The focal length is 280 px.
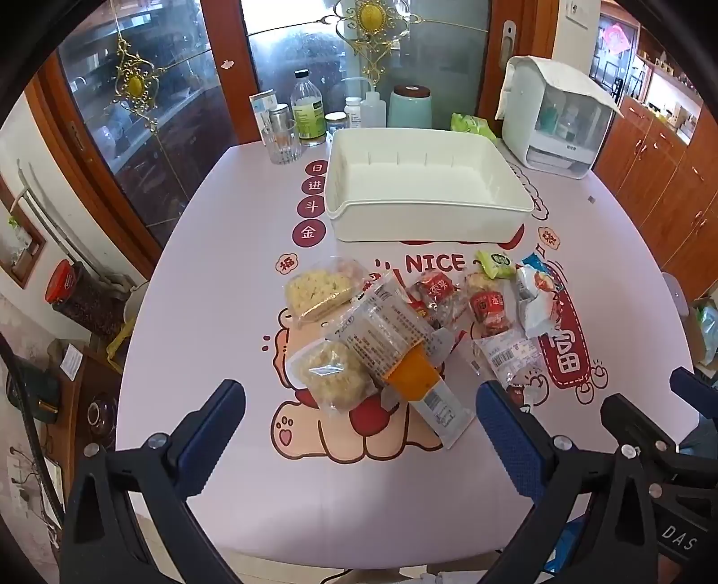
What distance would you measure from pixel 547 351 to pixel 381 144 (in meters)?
0.470

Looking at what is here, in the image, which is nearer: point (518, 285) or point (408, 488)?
point (408, 488)

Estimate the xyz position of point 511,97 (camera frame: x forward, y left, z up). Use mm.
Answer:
(454, -379, 507)

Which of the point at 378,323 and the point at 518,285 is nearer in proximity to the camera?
the point at 378,323

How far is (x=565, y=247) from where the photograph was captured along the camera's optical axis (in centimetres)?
40.0

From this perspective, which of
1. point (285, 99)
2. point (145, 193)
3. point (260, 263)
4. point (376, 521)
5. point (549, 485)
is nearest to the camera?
point (549, 485)

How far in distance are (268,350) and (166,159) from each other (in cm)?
90.5

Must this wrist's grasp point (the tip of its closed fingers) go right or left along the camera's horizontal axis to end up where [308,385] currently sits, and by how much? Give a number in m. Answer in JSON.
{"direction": "left", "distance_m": 0.051}

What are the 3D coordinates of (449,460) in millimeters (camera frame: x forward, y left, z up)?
(256, -101, -171)

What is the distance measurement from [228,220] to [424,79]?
1.954 feet

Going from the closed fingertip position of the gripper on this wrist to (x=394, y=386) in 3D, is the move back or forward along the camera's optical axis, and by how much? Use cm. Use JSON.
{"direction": "forward", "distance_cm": 11.3}

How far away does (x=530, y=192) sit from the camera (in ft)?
1.573

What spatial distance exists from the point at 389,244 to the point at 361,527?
380 millimetres

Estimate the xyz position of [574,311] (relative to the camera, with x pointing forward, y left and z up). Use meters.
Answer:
(0.335, -0.341, -0.011)

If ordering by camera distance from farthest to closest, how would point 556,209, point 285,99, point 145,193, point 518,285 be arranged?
1. point 145,193
2. point 285,99
3. point 556,209
4. point 518,285

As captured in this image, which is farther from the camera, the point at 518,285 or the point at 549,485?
the point at 518,285

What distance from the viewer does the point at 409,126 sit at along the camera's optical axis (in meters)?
0.542

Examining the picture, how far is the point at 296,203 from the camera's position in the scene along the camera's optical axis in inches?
18.64

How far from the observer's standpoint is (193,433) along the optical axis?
0.068 meters

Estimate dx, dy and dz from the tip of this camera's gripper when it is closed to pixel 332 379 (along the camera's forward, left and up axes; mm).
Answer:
(142, 25, -41)

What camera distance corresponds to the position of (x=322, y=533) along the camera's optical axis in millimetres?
221

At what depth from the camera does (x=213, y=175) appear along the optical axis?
22.35 inches

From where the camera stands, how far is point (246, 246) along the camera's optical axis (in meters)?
0.426

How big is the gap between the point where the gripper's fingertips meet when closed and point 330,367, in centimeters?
15.8

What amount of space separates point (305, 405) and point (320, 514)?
0.130 meters

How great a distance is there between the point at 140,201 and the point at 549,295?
4.321 feet

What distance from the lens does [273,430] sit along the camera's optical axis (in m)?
0.284
